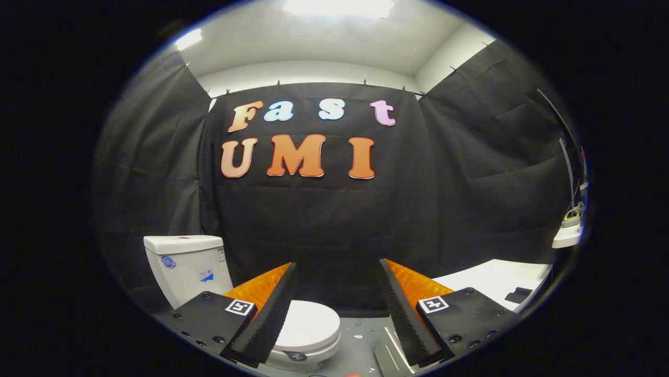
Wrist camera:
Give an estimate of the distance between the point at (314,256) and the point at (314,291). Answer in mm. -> 378
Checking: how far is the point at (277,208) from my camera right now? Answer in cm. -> 122.2
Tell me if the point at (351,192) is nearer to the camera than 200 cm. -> Yes
